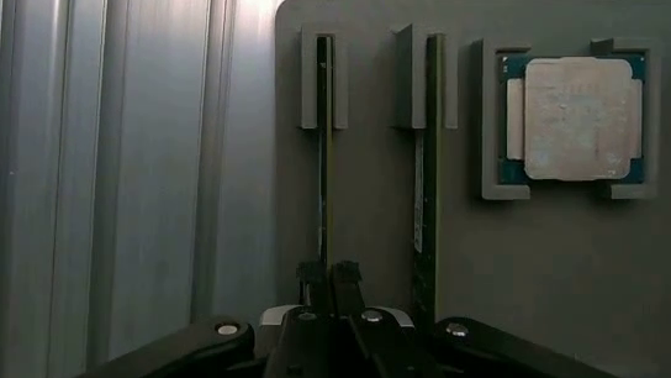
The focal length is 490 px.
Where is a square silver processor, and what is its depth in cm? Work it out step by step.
Location: (580, 103)
Edges: (508, 119), (640, 119)
Size in pixels = 640 - 508 = 132 px
True size ~ 4.8 cm
Depth = focal length * true size / size in pixels = 490 * 4.8 / 132 = 17.8 cm
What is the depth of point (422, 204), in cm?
17.0
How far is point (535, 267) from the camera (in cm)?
18.3
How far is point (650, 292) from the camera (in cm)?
18.5
